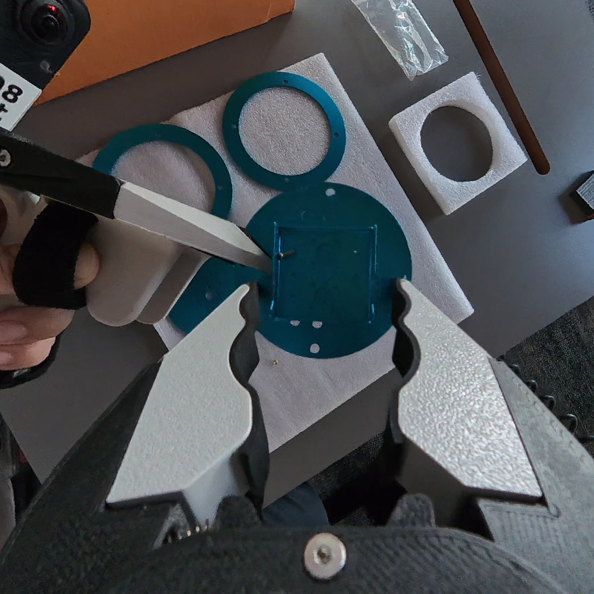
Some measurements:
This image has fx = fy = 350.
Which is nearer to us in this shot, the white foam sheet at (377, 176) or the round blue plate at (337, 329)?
The round blue plate.
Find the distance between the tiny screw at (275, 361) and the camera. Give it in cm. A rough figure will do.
Approximately 33 centimetres.
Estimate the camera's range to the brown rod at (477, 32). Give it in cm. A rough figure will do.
Approximately 40 centimetres.
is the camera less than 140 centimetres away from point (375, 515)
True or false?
True.
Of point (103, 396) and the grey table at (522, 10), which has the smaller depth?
Point (103, 396).
